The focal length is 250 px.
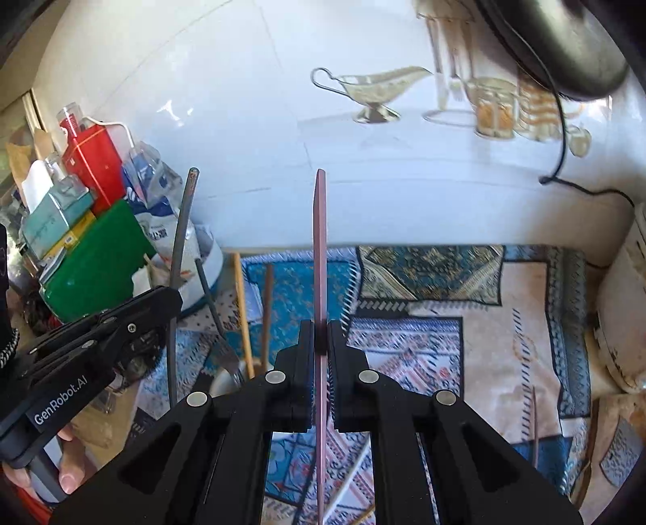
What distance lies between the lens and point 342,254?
39.9cm

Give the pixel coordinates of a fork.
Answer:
(218, 323)

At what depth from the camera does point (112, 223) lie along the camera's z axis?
385 mm

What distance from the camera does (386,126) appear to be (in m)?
0.250

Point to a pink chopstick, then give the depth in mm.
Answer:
(320, 250), 129 mm

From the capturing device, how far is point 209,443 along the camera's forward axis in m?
0.057

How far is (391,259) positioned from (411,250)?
37 mm

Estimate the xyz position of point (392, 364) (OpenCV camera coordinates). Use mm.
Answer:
(102, 131, 306)

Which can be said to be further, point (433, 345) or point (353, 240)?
point (353, 240)

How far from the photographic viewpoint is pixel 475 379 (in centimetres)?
25.4

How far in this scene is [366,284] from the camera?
0.412m

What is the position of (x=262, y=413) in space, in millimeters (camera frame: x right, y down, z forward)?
(-15, 42, 61)

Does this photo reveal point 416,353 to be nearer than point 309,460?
No

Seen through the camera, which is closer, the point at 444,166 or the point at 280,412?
the point at 280,412

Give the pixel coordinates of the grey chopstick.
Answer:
(184, 226)

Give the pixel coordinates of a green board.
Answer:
(97, 259)

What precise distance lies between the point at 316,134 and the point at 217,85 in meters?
0.157

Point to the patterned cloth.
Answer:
(444, 323)

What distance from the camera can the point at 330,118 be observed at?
0.860ft

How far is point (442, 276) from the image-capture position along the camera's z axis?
0.369m

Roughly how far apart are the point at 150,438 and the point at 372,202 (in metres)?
0.346

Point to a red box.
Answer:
[95,162]

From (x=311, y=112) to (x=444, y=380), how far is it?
37.6cm
